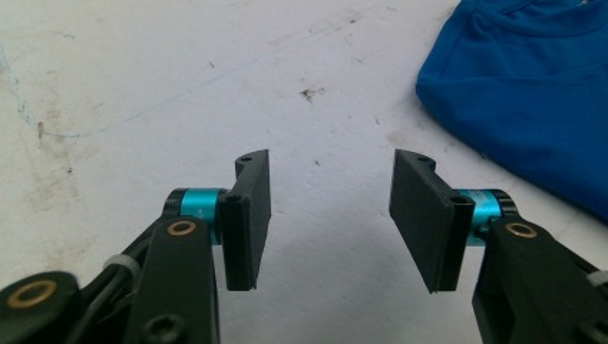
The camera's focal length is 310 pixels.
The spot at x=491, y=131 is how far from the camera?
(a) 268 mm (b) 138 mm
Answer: b
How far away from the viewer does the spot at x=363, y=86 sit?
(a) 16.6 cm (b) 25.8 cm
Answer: a
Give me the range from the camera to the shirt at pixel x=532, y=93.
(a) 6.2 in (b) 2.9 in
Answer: a
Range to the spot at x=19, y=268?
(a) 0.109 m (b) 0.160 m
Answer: a
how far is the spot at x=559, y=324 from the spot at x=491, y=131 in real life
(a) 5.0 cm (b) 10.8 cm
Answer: b
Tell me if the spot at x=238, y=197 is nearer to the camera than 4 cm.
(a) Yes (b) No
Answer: b
